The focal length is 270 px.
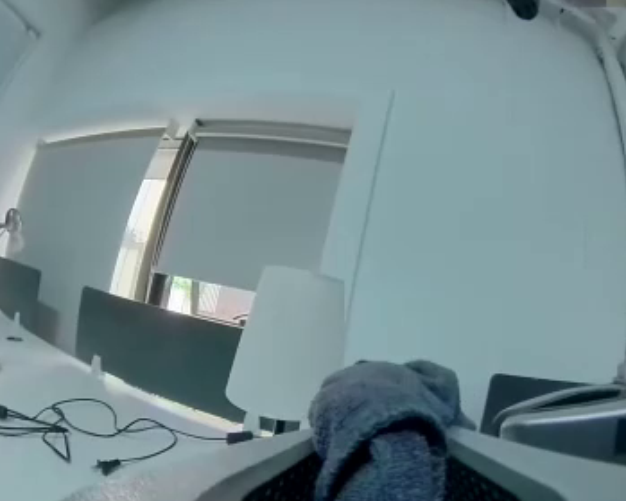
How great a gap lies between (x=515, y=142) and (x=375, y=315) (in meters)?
0.771

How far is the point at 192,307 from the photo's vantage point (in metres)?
1.181

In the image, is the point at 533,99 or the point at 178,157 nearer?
the point at 533,99

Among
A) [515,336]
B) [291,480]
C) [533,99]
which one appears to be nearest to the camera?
[291,480]

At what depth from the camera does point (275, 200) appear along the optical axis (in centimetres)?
106.5

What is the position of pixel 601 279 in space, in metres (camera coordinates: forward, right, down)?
(0.578, 0.946, 0.057)

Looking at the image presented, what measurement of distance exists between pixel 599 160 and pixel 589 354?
0.769 metres

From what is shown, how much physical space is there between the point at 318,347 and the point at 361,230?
487 mm

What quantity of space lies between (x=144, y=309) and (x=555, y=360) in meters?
1.230

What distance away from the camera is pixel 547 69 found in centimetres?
82.5

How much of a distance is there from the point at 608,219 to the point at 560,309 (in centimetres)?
43.5

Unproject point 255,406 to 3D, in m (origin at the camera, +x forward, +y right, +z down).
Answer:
(0.281, -0.072, 0.172)

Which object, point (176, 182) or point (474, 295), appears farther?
point (176, 182)

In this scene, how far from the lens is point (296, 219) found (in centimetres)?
102.4

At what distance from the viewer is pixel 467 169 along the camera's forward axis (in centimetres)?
75.9

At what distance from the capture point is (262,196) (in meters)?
1.081

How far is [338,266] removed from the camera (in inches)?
28.81

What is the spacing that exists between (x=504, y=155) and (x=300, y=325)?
883mm

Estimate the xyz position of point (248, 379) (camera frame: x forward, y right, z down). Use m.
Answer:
(0.299, -0.080, 0.146)

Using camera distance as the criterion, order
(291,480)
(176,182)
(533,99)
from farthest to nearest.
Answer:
(176,182) > (533,99) > (291,480)

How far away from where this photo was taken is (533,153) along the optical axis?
734 mm

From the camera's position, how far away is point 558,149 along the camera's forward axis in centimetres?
72.1
